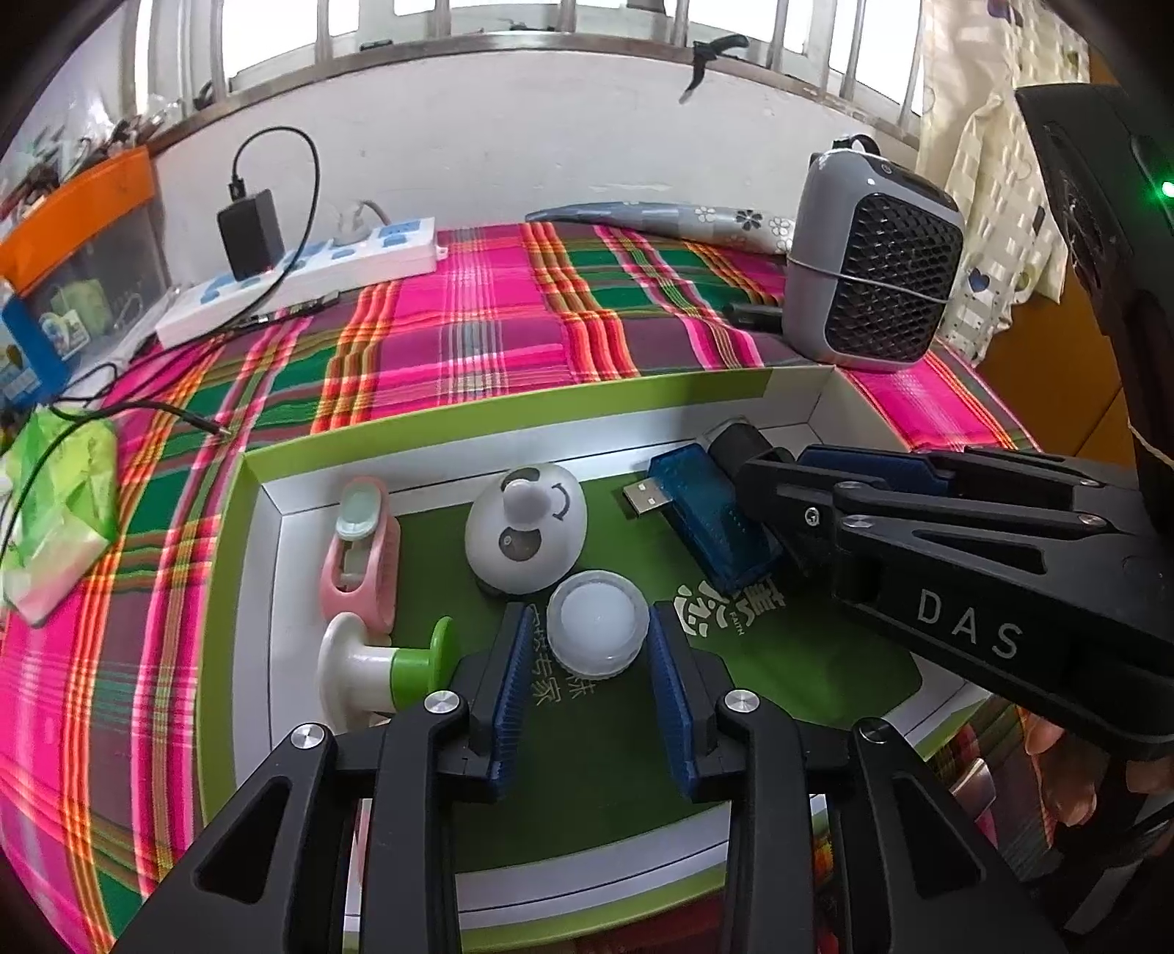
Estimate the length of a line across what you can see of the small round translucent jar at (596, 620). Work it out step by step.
Physical size ≈ 2.9 cm
Endpoints: (579, 677), (612, 572)
Apparent size = sqrt((612 - 579)^2 + (677 - 572)^2) = 110 px
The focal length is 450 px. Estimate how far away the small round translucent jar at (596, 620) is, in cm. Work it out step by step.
Distance from the camera = focal length * physical size / apparent size = 450 * 2.9 / 110 = 11.9 cm
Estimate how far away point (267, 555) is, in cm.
12.9
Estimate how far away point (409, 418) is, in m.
0.135
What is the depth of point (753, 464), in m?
0.132
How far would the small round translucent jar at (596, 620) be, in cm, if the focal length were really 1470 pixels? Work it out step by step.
Distance from the camera = focal length * physical size / apparent size = 1470 * 2.9 / 110 = 38.8 cm
